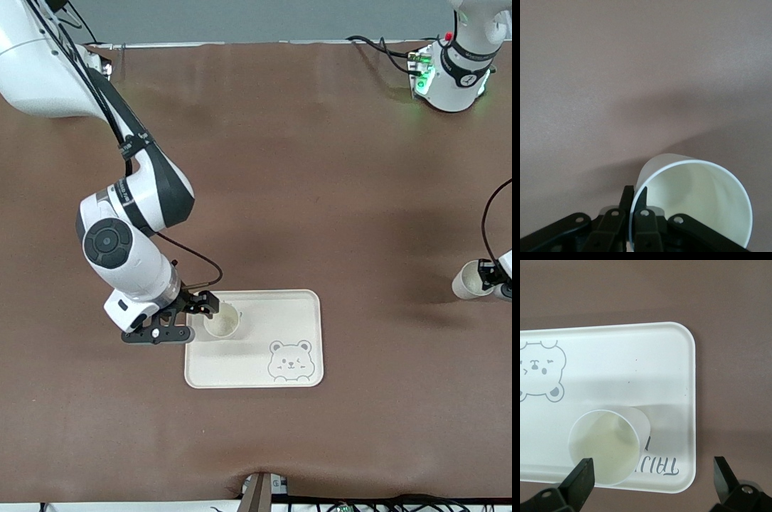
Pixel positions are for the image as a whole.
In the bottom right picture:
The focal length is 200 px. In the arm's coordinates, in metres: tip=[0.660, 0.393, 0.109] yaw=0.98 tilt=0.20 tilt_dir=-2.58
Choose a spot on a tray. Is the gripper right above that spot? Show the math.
Tray: pixel (629, 359)
Going straight down, the gripper lands at: (673, 429)
Offset right in the picture ≈ -0.058 m
Offset up in the picture ≈ 0.092 m
Picture right, in the arm's axes = (cos(yaw), sin(yaw)) = (cos(0.98), sin(0.98)) = (0.557, 0.830)
Picture up, in the arm's axes = (-sin(yaw), cos(yaw)) = (-0.830, 0.557)
Move = offset right × picture right + offset up × picture up = -0.058 × (0.557, 0.830) + 0.092 × (-0.830, 0.557) = (-0.109, 0.003) m
Target = tip + move = (0.660, 0.393) + (-0.109, 0.003) = (0.551, 0.396) m
Length of the move = √((-0.109)² + 0.003²) = 0.109 m
Lined up (within 0.02 m)? 0.109 ≥ 0.02, so no
